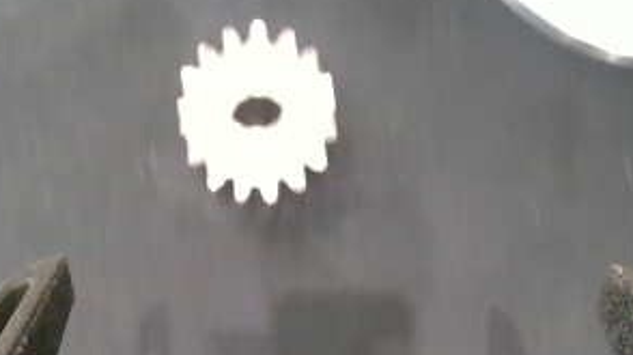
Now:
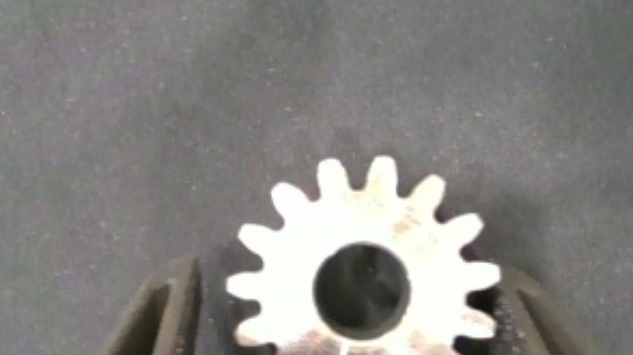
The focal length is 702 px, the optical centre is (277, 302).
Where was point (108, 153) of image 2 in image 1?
[66, 57]
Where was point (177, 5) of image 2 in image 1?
out of view
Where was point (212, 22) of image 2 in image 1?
out of view
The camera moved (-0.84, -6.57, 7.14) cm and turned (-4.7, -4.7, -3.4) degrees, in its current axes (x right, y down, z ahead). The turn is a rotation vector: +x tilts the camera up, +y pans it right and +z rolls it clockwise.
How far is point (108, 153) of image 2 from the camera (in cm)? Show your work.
In image 1: (66, 57)
Lens distortion: small
Corrected for the turn = (66, 57) rotated by (4.7, 4.7, 3.4) degrees = (138, -15)
Parallax in y = -15 - 153 = -168 px
Pixels from centre = -15 - 302 = -317 px
Depth = (focal length * move down - pixels from centre * move ahead) / parallax = (702 * (-6.57) - (-317) * 7.14) / (-168) = (-4612.14 - (-2263.38)) / (-168) = -2348.76 / (-168) = 14.0 cm
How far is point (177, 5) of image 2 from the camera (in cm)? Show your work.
In image 1: out of view, so can't triangulate
Depth by eye ≈ 13.4 cm
